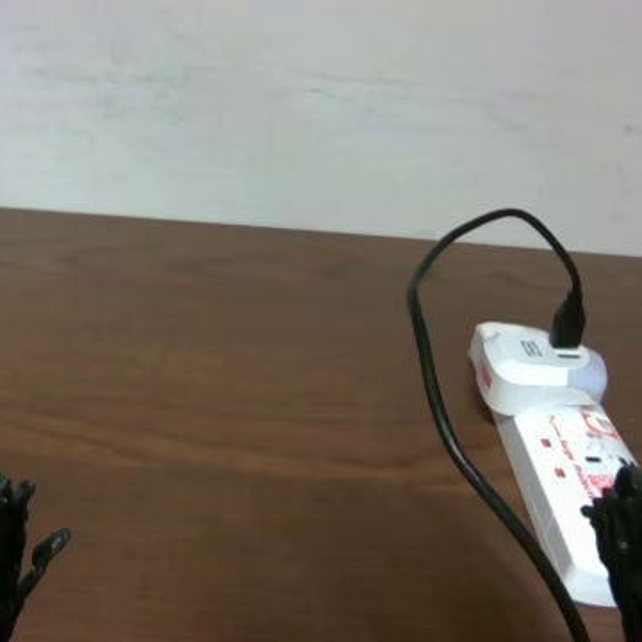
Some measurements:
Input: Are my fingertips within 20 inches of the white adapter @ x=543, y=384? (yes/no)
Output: Yes
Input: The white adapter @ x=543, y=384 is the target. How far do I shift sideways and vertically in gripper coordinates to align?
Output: Right 5.4 inches, down 3.9 inches
